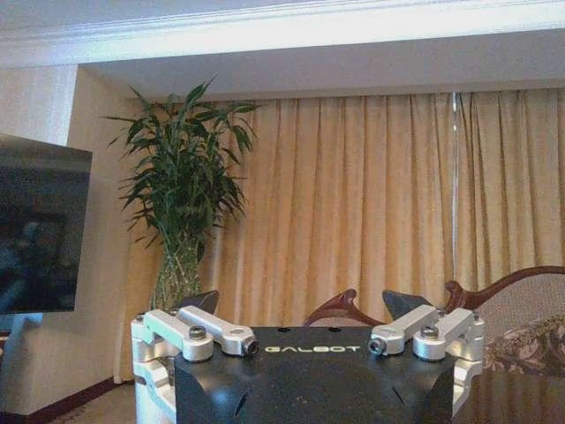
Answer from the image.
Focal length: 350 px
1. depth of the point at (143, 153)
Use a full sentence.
Along the camera's viewing axis, the point at (143, 153) is 282 centimetres out.
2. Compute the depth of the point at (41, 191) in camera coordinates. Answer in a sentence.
The distance between the camera and the point at (41, 191) comes out to 192 centimetres.
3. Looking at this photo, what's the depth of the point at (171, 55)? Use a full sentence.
From the viewpoint of this photo, the point at (171, 55) is 216 centimetres away.
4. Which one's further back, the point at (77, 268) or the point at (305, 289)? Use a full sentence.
Between the point at (77, 268) and the point at (305, 289), the greater distance from the camera belongs to the point at (305, 289).
